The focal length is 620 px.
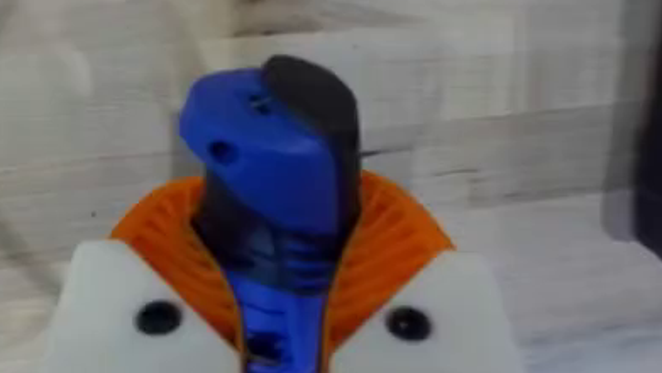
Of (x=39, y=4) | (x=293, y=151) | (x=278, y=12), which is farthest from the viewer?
(x=278, y=12)

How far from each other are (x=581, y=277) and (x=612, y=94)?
0.324 ft

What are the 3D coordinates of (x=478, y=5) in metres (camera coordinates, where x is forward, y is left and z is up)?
(0.285, -0.066, 0.082)

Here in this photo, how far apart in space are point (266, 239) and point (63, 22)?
13.9 cm

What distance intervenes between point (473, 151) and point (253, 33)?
12.2cm

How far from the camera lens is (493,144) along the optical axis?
31.0 cm

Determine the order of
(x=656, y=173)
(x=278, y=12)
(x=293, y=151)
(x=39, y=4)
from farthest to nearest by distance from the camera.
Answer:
(x=656, y=173) > (x=278, y=12) > (x=39, y=4) > (x=293, y=151)

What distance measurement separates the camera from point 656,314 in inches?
14.61

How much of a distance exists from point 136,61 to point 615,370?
12.36 inches

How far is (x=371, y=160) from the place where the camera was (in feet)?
0.97

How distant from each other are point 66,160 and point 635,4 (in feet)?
0.89

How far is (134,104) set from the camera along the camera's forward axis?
25.6cm

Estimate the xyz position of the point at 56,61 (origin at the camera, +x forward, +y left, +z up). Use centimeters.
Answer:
(24.2, 11.2, 5.1)

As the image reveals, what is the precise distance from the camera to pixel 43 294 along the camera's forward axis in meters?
0.27

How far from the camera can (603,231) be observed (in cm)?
34.4

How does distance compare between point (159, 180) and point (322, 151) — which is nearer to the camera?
point (322, 151)

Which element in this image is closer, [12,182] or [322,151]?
[322,151]

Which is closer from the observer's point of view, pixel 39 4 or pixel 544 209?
pixel 39 4

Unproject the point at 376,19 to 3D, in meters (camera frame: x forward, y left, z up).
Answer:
(0.274, -0.020, 0.074)

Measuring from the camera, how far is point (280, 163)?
0.535 ft

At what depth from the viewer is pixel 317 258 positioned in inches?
6.66

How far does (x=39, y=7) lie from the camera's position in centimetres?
23.4

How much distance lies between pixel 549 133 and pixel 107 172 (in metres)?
0.21
